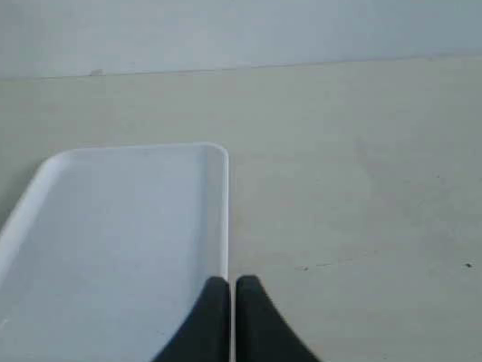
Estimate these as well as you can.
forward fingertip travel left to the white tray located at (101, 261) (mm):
240
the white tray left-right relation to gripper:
left
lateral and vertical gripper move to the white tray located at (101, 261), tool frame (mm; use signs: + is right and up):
[-112, -123]
